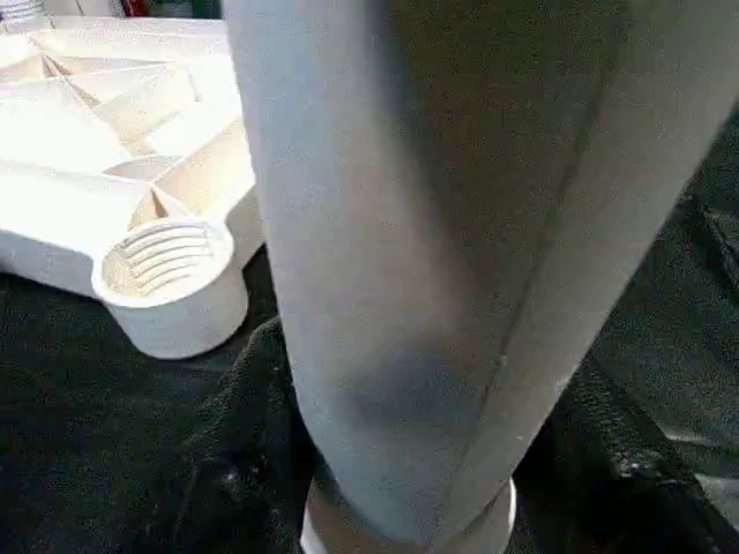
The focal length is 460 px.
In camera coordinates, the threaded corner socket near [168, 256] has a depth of 213 mm.
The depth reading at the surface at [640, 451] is 64 mm.
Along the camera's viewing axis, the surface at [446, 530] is 85 mm out.
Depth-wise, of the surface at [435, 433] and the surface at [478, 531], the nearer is the surface at [435, 433].
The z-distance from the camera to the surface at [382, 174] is 42 mm.
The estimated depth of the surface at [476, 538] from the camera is 91 mm.
